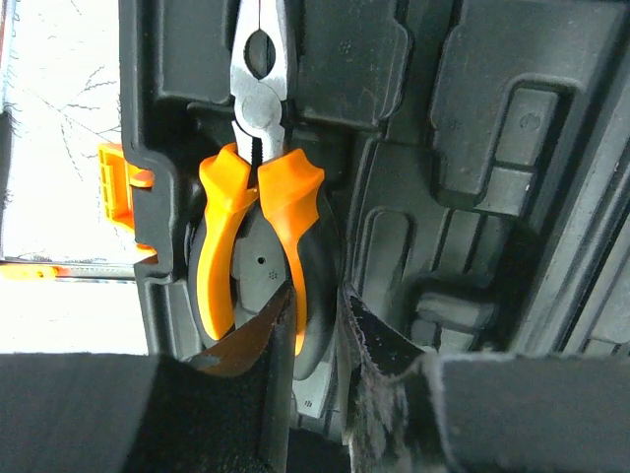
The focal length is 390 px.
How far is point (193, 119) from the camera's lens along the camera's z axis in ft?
0.472

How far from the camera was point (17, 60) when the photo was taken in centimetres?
16.8

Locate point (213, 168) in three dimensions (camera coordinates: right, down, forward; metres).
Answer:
(-0.034, -0.023, 0.124)

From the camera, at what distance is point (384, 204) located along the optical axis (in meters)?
0.144

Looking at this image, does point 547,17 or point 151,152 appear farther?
point 151,152

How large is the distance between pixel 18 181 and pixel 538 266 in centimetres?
23.7

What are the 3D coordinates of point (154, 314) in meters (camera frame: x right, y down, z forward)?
(-0.069, 0.031, 0.161)

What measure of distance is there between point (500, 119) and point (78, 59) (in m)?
0.167

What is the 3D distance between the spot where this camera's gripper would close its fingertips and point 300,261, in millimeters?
24

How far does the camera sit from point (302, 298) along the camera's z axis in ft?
0.438

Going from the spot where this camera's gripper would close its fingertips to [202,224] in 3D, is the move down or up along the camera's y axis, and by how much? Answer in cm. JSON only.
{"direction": "up", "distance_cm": 2.5}

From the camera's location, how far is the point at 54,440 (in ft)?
0.098

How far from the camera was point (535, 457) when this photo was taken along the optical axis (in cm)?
2.9

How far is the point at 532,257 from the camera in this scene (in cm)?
11.9

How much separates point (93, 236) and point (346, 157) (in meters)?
0.140

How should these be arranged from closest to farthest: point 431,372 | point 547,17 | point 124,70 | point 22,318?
point 431,372 → point 547,17 → point 124,70 → point 22,318

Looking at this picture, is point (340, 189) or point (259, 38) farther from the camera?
point (340, 189)

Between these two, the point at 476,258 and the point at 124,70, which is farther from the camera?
the point at 476,258

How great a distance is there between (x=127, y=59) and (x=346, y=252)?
101 mm

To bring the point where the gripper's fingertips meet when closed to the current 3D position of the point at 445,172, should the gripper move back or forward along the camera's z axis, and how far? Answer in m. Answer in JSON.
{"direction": "back", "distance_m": 0.032}

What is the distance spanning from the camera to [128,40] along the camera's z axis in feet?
0.391

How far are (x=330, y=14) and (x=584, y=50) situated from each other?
6.7 centimetres

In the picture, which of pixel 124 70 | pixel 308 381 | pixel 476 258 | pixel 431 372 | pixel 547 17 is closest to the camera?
pixel 431 372

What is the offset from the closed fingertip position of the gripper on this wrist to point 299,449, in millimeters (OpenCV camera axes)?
(-9, 87, 45)

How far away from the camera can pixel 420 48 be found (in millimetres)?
118

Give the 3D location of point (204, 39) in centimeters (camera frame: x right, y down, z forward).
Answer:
(-3.5, -6.2, 11.8)
